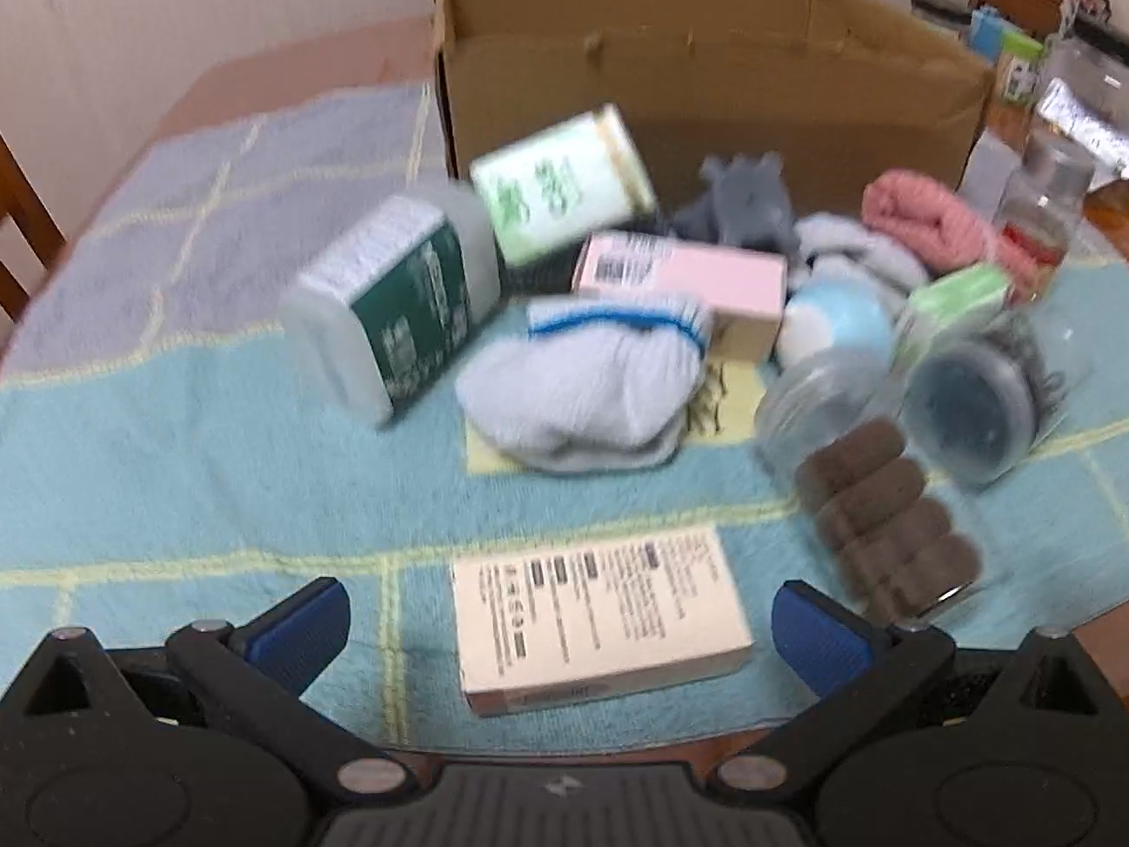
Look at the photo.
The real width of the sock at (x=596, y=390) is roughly 8.5 cm.
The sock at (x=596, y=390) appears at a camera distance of 20.9 cm.
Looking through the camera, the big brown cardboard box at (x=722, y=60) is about 24.7 cm away.
